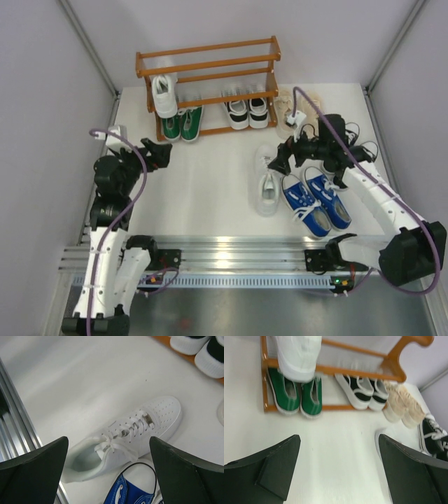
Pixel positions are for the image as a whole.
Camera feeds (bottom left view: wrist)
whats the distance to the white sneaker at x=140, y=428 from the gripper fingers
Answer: 121 millimetres
